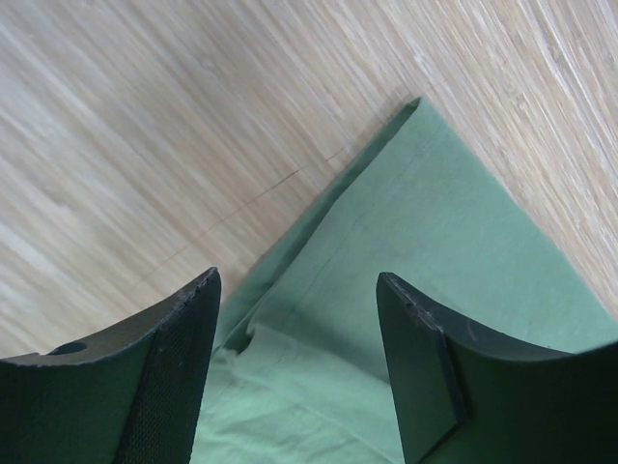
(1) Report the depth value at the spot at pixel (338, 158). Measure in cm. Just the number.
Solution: 19.2
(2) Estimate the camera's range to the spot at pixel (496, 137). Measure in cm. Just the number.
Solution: 21.2
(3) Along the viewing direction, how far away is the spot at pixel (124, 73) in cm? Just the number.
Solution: 16.2
